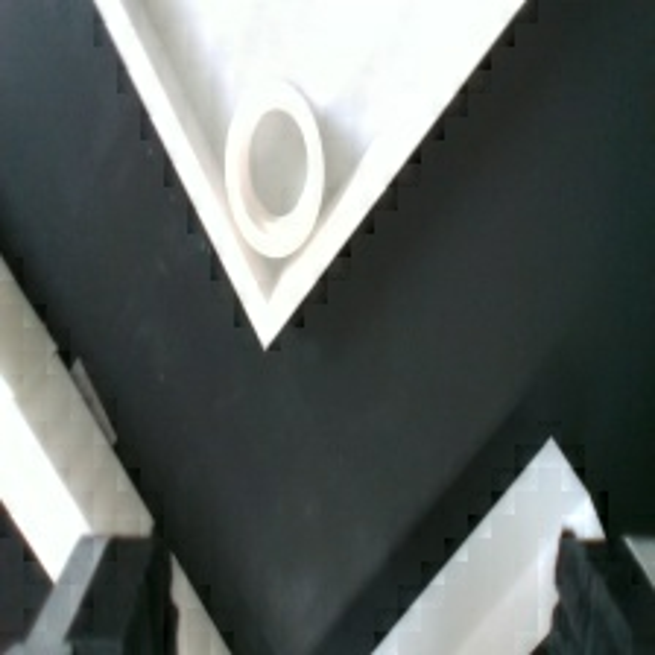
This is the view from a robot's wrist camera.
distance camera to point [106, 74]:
17 centimeters
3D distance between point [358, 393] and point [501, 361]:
6 centimeters
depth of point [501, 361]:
19 centimeters
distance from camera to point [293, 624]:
21 centimeters
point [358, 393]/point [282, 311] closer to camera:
Point [282, 311]
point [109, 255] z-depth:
18 centimeters
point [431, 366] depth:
19 centimeters
